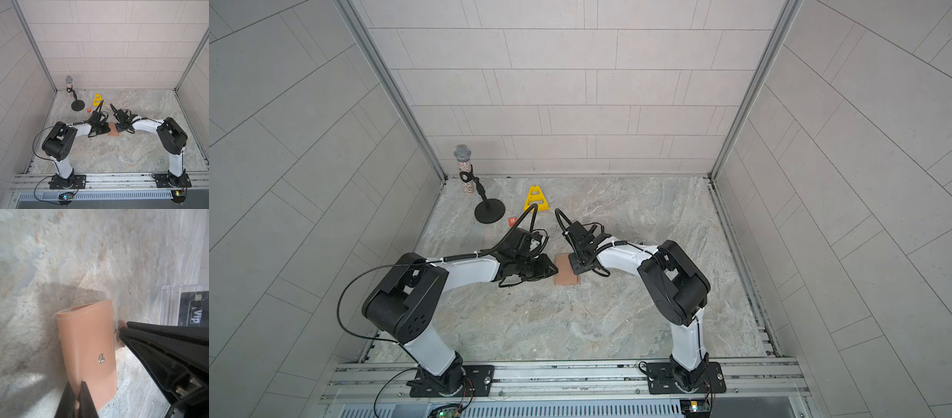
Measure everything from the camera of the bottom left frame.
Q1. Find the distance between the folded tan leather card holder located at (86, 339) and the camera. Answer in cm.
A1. 9.3 cm

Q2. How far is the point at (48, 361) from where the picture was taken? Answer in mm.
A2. 82 mm

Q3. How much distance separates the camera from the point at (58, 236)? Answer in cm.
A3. 8.2 cm

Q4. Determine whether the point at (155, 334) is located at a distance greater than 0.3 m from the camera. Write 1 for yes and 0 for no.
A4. 0

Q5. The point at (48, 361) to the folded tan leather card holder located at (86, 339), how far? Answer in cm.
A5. 3.3 cm

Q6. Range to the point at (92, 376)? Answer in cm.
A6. 10.2 cm

